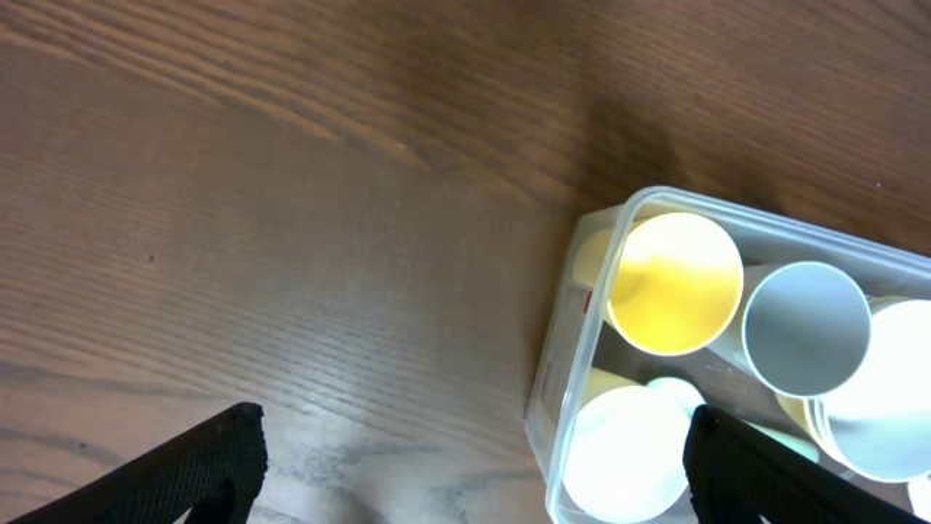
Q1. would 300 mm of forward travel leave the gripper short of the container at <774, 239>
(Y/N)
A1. N.

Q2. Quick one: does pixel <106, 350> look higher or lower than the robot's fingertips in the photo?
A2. Higher.

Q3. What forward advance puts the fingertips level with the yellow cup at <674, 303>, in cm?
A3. 17.5 cm.

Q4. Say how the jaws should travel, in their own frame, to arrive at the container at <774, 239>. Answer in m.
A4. Right: 0.166 m, down: 0.029 m, forward: 0.165 m.

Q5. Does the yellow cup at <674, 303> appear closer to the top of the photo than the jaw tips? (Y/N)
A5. Y.

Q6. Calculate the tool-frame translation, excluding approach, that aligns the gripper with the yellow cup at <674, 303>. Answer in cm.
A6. Right: 12.4 cm, down: 7.6 cm.

